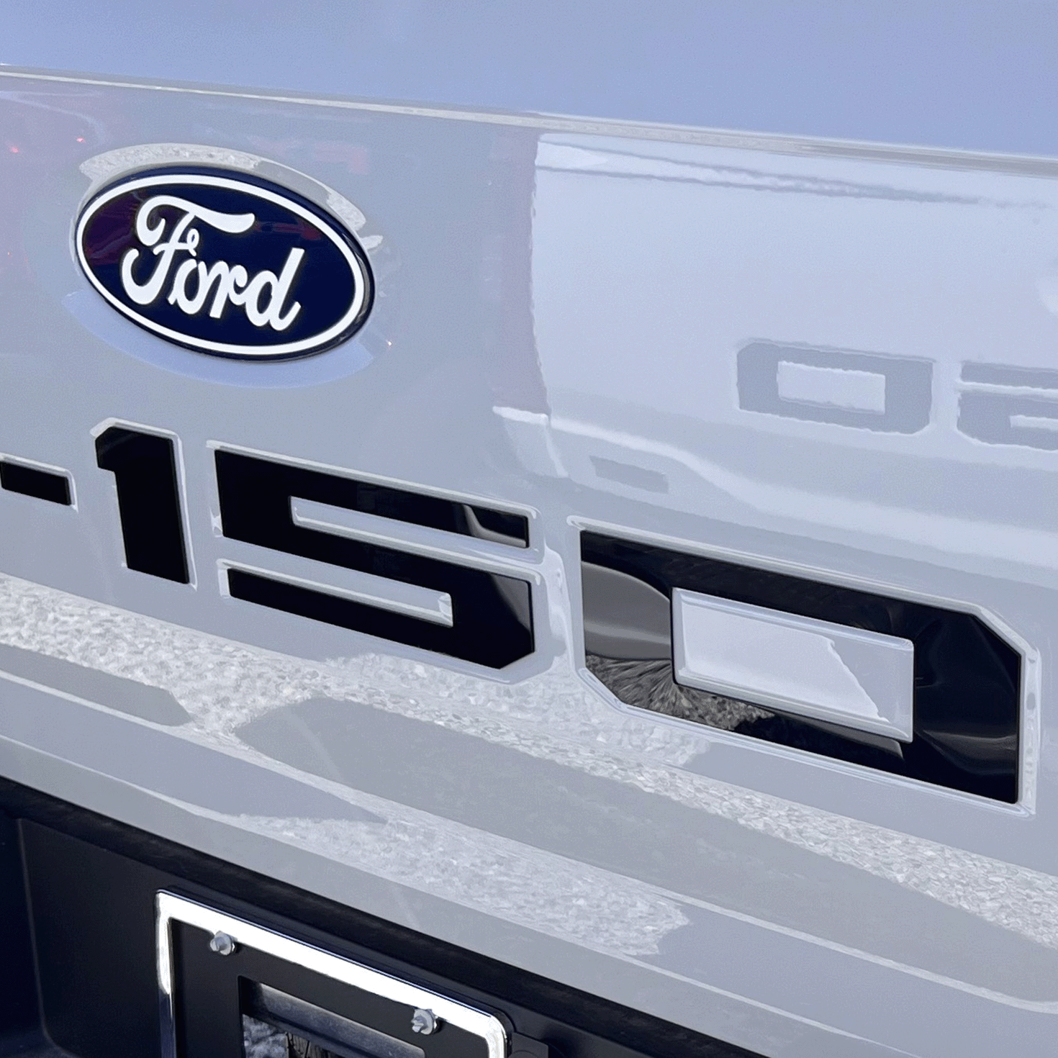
Measured from the camera, the chrome trim around emblem near (263, 195) is 1.85 meters away.
